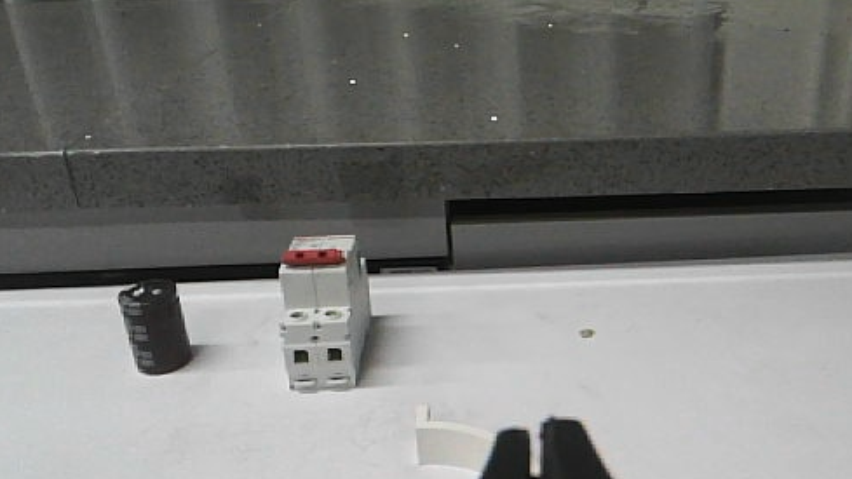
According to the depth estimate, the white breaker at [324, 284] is 45.8 cm from the camera.
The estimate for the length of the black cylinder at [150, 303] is 5.3 cm.
